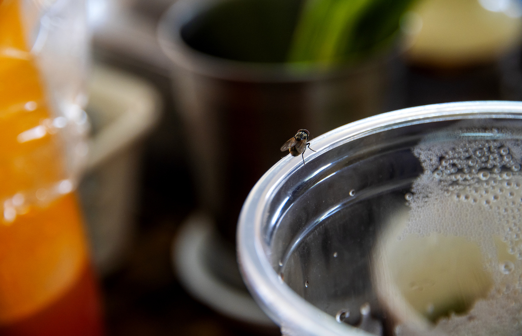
1. Find the real distance, not the image one, between the fly located at (297,143) and the blurred gray container located at (115,160).
(1) 0.313 m (2) 0.174 m
2
2. How far does the camera sit from the fly located at (297,143)?
(1) 0.352 m (2) 0.074 m (3) 0.161 m
3
